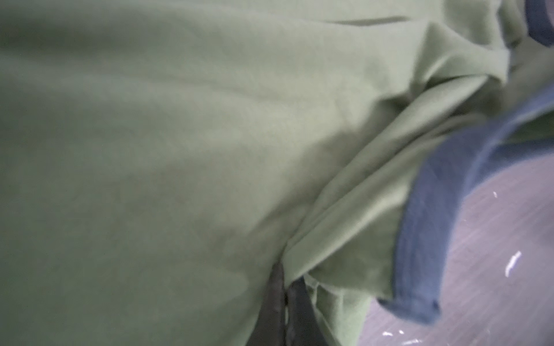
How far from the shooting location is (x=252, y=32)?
8.4cm

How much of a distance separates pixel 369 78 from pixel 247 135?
2.76 inches

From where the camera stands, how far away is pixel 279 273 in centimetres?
8.4

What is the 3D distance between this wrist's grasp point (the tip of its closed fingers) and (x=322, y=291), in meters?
0.023

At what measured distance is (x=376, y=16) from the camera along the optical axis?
4.26 inches

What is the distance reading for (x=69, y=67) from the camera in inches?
2.88

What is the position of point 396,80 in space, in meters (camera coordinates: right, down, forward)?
(0.065, -0.046, 0.107)

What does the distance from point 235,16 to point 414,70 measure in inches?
3.93

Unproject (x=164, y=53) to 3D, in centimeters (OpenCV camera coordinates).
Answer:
(-4.7, -4.4, 7.9)

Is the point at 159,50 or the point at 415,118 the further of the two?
the point at 415,118

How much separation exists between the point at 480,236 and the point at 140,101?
0.274 m

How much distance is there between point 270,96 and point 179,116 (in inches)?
1.62

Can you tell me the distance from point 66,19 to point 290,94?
8.8 centimetres

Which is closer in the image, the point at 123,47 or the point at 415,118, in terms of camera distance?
the point at 123,47

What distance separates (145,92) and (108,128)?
0.065 ft

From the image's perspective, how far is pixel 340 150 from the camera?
4.06 inches

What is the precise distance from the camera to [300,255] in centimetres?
9.1

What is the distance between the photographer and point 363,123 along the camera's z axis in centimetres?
10.6

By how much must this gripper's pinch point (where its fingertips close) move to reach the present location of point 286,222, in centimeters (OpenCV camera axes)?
(0.4, -2.4, 0.7)

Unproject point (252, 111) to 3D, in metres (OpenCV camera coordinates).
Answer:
(-0.013, -0.025, 0.089)

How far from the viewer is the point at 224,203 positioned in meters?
0.093

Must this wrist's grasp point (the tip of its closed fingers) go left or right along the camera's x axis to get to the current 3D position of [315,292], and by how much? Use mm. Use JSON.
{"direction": "right", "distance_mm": 18}

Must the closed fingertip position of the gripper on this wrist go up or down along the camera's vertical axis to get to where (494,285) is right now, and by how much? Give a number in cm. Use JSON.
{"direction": "down", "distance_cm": 5.5}

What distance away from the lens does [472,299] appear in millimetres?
171
